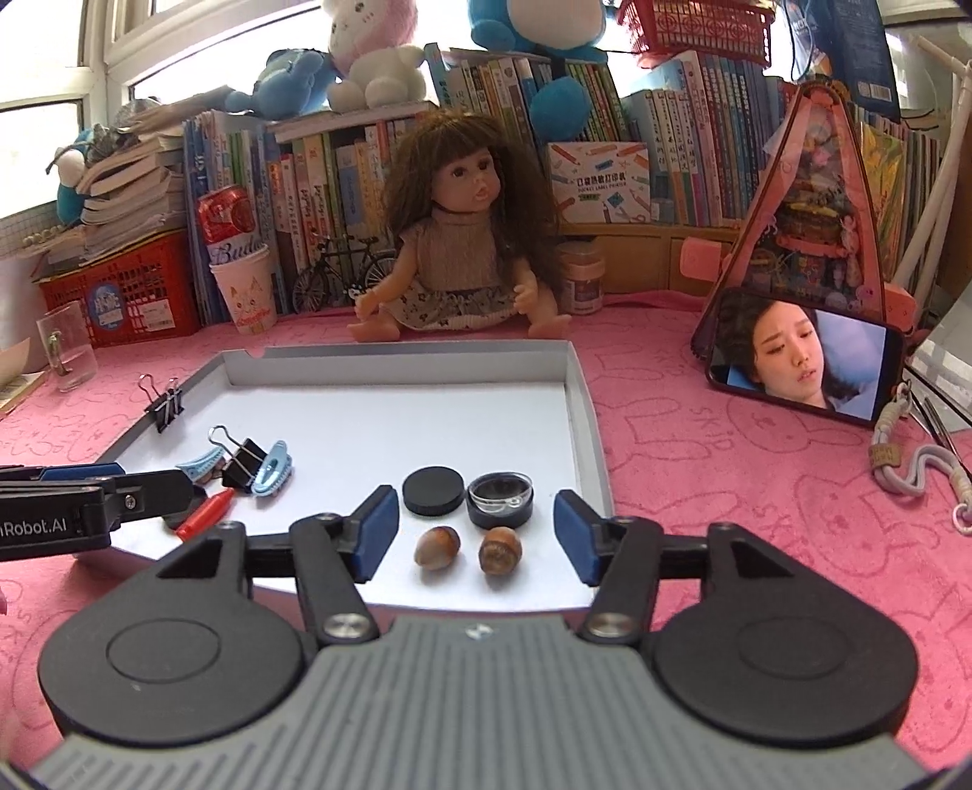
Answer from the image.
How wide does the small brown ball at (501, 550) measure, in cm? 1.8 centimeters
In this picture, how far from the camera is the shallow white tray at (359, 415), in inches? 12.5 inches
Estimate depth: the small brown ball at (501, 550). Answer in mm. 185 millimeters
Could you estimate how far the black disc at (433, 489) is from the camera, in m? 0.235 meters
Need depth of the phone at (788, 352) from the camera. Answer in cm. 28.8 centimeters
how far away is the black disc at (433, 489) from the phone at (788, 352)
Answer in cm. 27.7 centimeters
